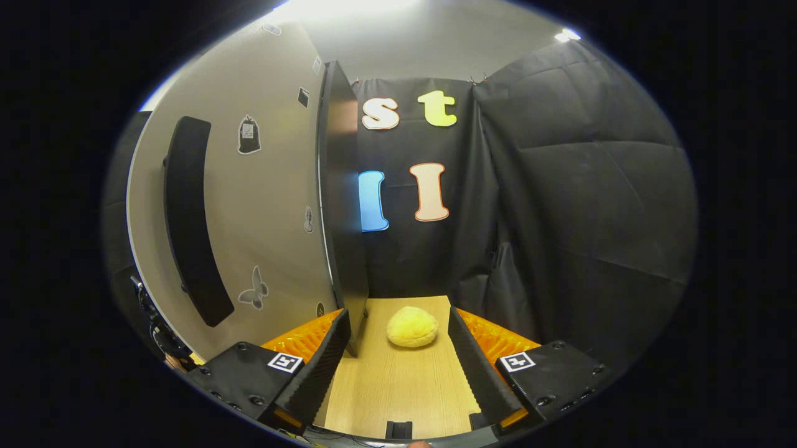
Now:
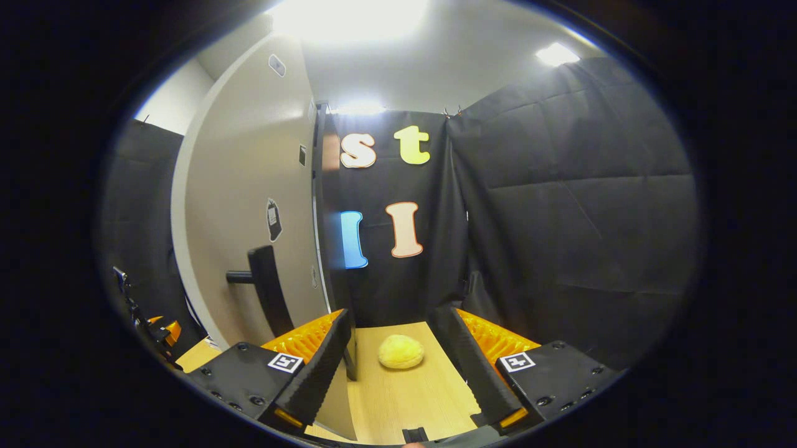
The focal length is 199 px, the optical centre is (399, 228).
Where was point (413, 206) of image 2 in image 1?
[439, 168]
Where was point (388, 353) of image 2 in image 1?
[397, 327]
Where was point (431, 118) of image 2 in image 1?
[457, 84]
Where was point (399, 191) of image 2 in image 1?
[424, 152]
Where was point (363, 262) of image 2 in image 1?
[384, 225]
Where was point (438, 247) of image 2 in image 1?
[465, 214]
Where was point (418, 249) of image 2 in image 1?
[444, 213]
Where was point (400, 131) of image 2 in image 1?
[424, 95]
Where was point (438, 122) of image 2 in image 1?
[464, 88]
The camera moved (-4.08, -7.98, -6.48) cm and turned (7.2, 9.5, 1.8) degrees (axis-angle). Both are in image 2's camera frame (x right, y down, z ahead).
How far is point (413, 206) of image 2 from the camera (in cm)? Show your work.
Match in image 1: (439, 168)
Lens distortion: too large to triangulate
Depth by eye ≈ 97.8 cm
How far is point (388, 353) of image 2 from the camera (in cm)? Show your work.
Match in image 1: (397, 327)
Lens distortion: too large to triangulate
Depth by eye ≈ 52.8 cm
